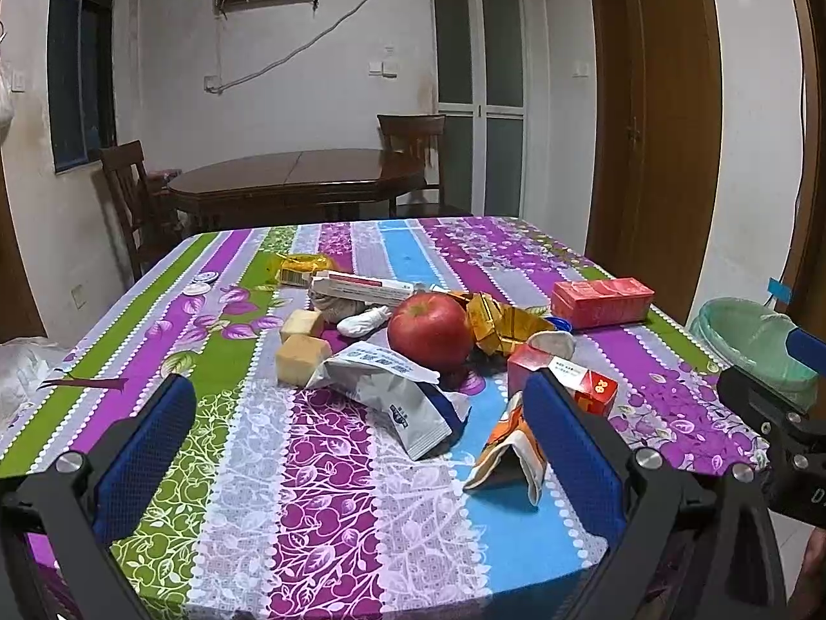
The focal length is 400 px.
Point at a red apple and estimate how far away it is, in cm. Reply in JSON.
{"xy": [427, 329], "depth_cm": 32.5}
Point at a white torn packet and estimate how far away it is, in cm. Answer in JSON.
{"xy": [374, 376], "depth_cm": 29.2}
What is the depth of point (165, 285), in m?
0.570
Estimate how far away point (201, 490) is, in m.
0.227
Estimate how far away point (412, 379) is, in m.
0.277
